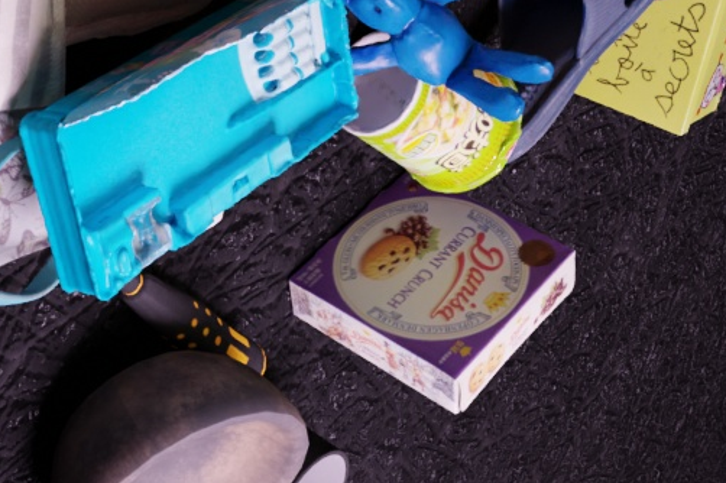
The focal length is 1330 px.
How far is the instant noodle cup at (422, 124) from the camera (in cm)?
88.5
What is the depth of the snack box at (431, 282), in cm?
93.8
